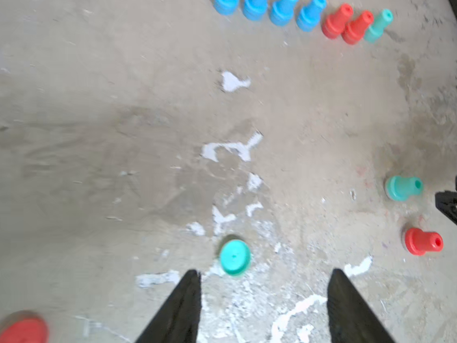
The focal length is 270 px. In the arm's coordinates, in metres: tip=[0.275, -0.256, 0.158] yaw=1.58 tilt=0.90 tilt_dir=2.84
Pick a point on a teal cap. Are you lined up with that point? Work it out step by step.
Teal cap: at (236, 254)
Going straight down, the gripper lands at: (203, 263)
Gap right in the image ≈ 0.027 m
Gap up in the image ≈ 0.007 m
Image right, in the arm's axes = (cos(yaw), sin(yaw)) = (cos(1.58), sin(1.58)) = (-0.009, 1.000)
Image up, in the arm's axes = (-sin(yaw), cos(yaw)) = (-1.000, -0.009)
Move = gap right · image right + gap up · image up = 0.027 · (-0.009, 1.000) + 0.007 · (-1.000, -0.009) = (-0.007, 0.027) m
New position = tip + move = (0.275, -0.256) + (-0.007, 0.027) = (0.268, -0.229) m
Length of the move = √((-0.007)² + 0.027²) = 0.028 m
Lined up (within 0.02 m)? 0.028 ≥ 0.02, so no
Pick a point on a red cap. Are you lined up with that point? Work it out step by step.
Red cap: at (356, 27)
Going straight down, the gripper lands at: (203, 263)
Gap right in the image ≈ 0.161 m
Gap up in the image ≈ 0.248 m
Image right, in the arm's axes = (cos(yaw), sin(yaw)) = (cos(1.58), sin(1.58)) = (-0.009, 1.000)
Image up, in the arm's axes = (-sin(yaw), cos(yaw)) = (-1.000, -0.009)
Move = gap right · image right + gap up · image up = 0.161 · (-0.009, 1.000) + 0.248 · (-1.000, -0.009) = (-0.249, 0.159) m
New position = tip + move = (0.275, -0.256) + (-0.249, 0.159) = (0.026, -0.097) m
Length of the move = √((-0.249)² + 0.159²) = 0.295 m
Lined up (within 0.02 m)? 0.295 ≥ 0.02, so no
